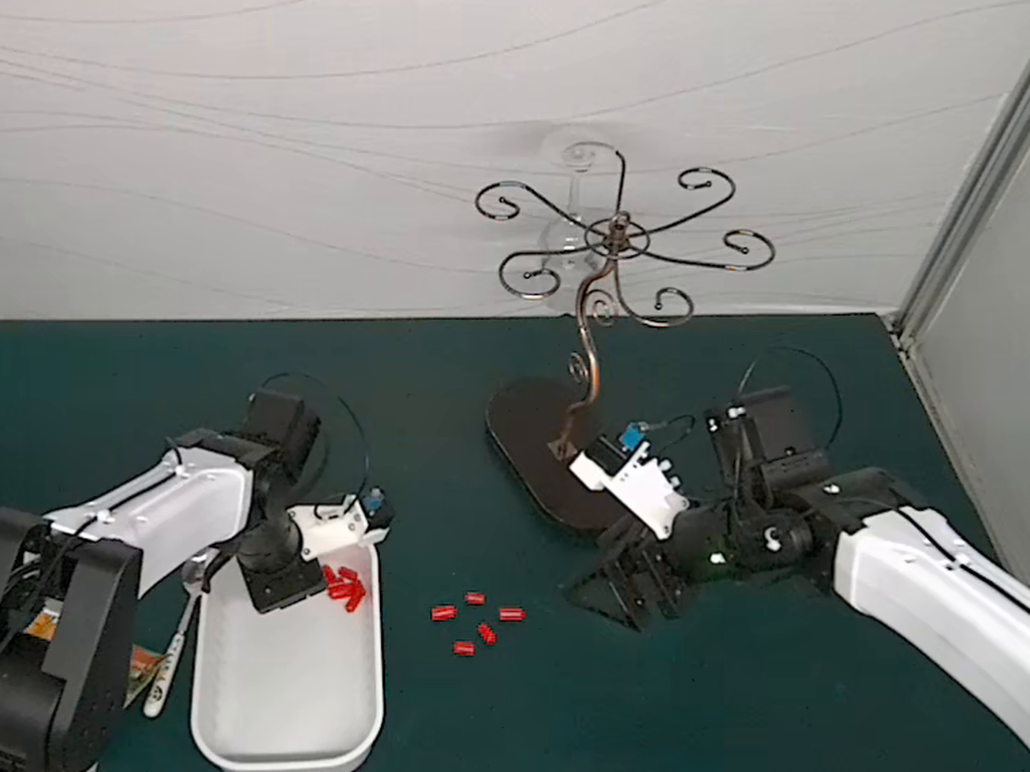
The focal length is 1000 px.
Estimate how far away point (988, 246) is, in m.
1.130
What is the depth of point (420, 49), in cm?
98.4
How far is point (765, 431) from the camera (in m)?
0.695
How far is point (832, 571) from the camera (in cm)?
62.4
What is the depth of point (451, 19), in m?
0.953
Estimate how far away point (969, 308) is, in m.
1.198
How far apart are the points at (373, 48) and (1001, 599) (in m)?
0.730
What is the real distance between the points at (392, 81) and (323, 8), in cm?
11.2
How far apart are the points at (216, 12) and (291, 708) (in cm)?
65.8
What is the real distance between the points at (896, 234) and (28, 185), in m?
0.992
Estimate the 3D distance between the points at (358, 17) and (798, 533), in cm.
62.6
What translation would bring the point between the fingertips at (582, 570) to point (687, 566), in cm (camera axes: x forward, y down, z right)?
-9.6, -1.8, 6.2
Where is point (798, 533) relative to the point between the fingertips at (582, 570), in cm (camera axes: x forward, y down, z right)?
-21.8, -5.7, 9.8
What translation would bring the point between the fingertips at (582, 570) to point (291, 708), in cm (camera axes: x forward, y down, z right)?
6.4, 13.6, -25.5
